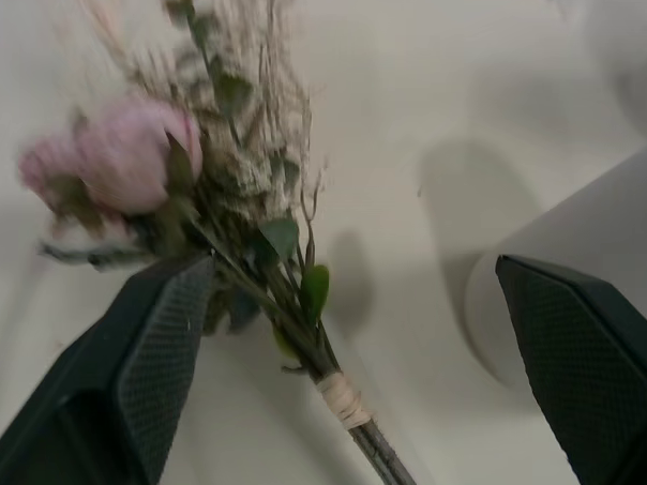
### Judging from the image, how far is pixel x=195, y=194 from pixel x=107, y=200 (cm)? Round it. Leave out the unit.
3

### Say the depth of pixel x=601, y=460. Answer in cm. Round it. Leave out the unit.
7

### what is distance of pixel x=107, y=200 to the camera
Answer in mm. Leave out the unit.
129

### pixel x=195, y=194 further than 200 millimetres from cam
no

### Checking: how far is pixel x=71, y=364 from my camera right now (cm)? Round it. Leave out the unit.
6

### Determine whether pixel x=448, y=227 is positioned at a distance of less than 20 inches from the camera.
yes

